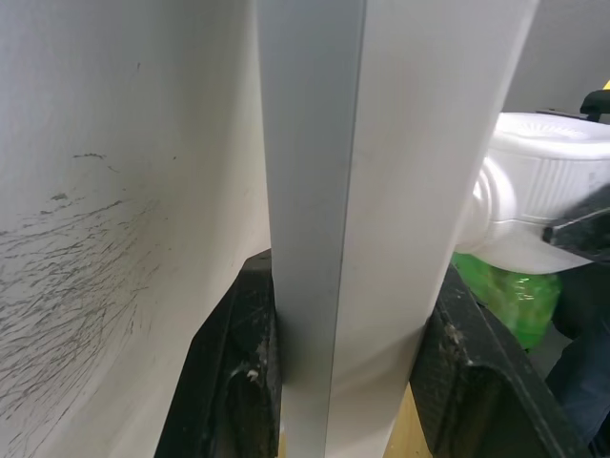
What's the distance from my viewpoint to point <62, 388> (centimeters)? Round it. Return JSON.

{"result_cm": 9}

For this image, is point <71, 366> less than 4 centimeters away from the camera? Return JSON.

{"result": false}

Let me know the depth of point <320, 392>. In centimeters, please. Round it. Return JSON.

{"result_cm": 8}

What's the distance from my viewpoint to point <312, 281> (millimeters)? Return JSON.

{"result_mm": 61}

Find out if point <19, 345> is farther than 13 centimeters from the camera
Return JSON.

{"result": false}

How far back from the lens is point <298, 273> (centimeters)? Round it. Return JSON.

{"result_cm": 6}

